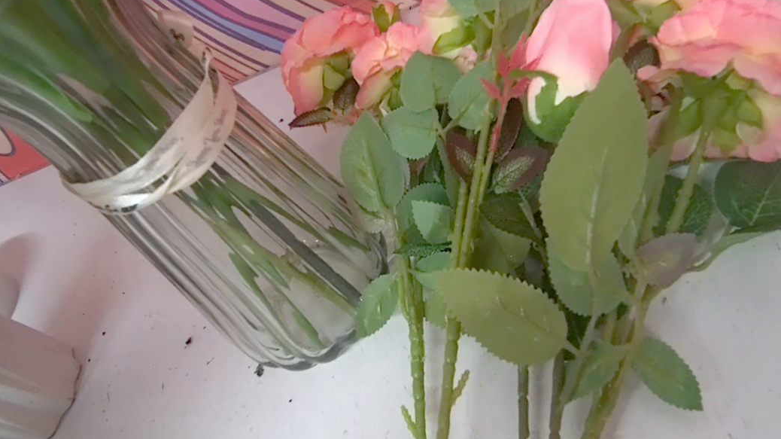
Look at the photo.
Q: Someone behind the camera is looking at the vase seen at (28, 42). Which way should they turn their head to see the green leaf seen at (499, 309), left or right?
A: Right
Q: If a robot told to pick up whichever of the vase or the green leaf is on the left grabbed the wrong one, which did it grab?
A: The green leaf
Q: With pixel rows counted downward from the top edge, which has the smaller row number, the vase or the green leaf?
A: The vase
